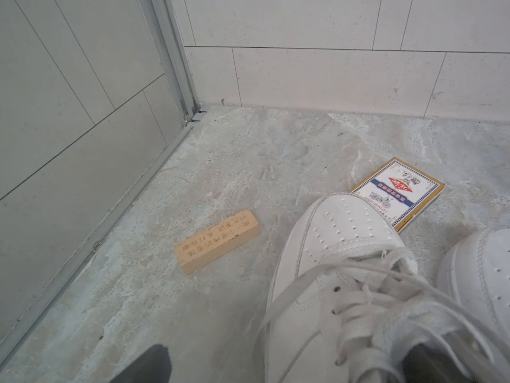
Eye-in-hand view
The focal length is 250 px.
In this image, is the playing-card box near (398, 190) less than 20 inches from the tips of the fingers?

yep

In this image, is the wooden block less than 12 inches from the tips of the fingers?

yep

